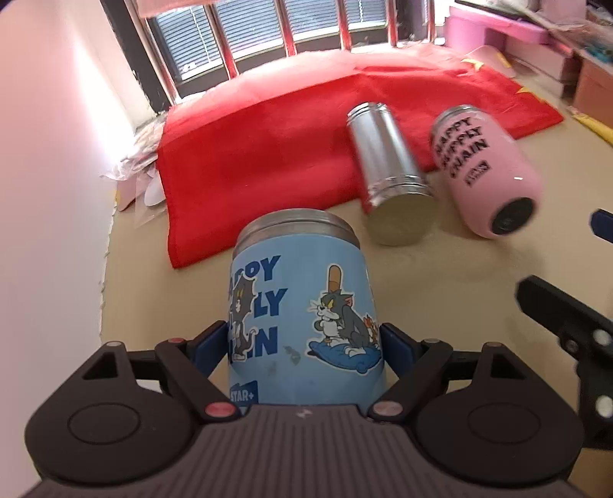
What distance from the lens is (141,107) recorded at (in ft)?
1.725

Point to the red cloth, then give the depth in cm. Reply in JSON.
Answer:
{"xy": [260, 153], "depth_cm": 32.1}

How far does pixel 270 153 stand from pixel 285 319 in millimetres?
255

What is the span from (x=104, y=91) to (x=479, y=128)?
2.113ft

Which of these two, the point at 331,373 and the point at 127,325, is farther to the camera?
the point at 127,325

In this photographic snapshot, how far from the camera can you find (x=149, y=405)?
5.5 centimetres

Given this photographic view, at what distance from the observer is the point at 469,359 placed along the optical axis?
3.27 inches

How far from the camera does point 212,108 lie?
37.7cm

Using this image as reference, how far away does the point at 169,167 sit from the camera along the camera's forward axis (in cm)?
32.4

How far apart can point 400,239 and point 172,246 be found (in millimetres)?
220

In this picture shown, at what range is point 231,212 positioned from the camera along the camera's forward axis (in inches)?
11.30

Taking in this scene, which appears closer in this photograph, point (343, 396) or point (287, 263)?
point (343, 396)

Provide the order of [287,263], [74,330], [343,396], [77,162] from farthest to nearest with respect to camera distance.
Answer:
[77,162], [74,330], [287,263], [343,396]

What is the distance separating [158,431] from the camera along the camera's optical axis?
4.7 cm

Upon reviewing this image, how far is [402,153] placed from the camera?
0.723 ft

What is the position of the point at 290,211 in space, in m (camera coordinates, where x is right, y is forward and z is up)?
(-0.008, 0.143, 0.023)

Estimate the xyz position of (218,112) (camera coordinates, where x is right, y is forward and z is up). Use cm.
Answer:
(-12.3, 35.3, 20.1)

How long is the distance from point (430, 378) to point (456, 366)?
0.020 metres
